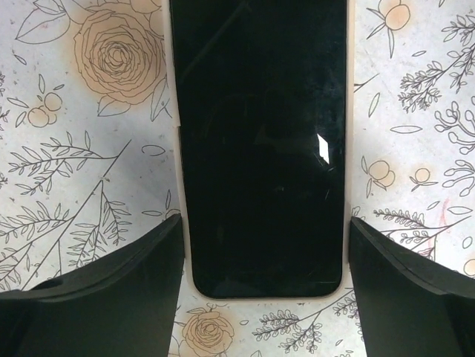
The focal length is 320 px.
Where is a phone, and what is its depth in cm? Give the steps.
Location: (260, 48)
Edges: (179, 149), (345, 149)
Size in pixels = 345 - 179 = 166 px
True size ≈ 6.8 cm
Distance = focal length * true size / size in pixels = 320 * 6.8 / 166 = 13.1 cm
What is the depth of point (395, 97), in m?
0.141
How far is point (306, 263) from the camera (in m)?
0.145
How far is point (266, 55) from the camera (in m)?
0.123
